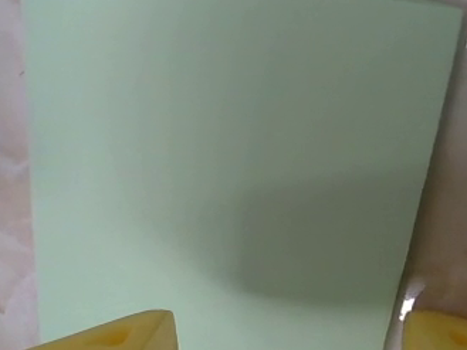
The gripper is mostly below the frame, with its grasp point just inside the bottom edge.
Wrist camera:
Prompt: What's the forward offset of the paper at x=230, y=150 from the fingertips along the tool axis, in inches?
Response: I'd say 0.9 inches.

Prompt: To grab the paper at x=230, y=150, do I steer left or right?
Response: Left, I think.

